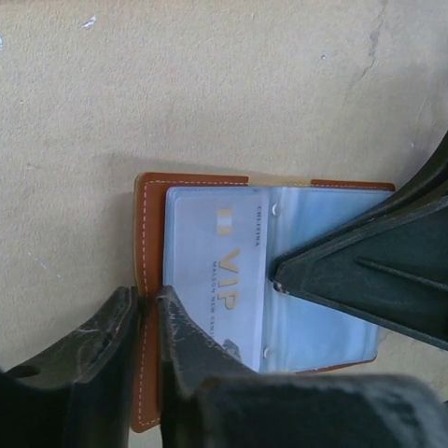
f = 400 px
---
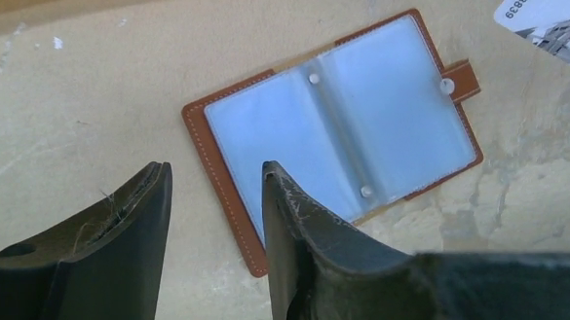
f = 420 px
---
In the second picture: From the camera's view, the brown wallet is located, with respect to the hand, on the right.
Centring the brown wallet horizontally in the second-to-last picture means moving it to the right.
